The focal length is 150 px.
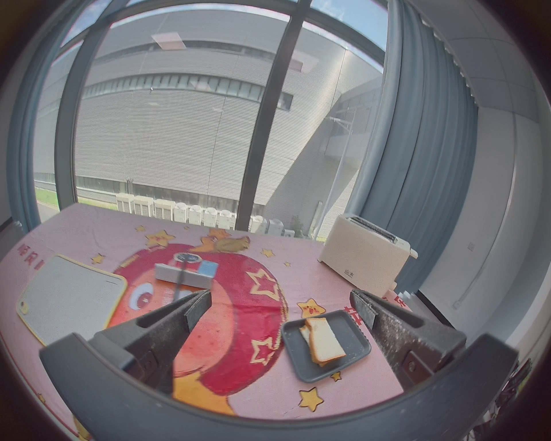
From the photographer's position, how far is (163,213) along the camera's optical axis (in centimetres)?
75.8

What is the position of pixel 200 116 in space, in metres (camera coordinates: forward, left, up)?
(0.611, 0.373, 0.518)

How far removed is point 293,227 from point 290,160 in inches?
15.66

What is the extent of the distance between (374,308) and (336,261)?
373mm

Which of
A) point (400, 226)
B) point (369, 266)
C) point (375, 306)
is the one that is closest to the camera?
point (375, 306)

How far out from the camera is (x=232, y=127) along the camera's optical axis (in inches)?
26.12

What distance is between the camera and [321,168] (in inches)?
31.64

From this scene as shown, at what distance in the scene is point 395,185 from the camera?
0.652m

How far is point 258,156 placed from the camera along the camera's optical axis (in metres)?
0.663

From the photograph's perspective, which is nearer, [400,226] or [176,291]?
[176,291]

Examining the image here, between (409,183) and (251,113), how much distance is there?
0.997 m

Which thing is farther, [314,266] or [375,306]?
[314,266]

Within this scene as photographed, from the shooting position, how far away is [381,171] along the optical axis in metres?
0.647

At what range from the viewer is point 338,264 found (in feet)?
1.340

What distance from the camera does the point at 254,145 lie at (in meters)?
0.641

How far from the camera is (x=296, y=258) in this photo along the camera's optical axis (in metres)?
0.449

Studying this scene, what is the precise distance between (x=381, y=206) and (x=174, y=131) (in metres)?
1.158

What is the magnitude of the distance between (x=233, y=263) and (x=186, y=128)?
0.723 metres

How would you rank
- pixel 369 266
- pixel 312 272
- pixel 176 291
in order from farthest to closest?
pixel 312 272 > pixel 369 266 > pixel 176 291

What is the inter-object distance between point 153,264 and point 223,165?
60.6 centimetres

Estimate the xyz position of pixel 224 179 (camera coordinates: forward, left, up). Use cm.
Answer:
(76.7, 27.3, 21.9)

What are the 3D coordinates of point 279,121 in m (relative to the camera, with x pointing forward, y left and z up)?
(0.669, -0.019, 0.491)

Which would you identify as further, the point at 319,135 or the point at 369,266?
the point at 319,135
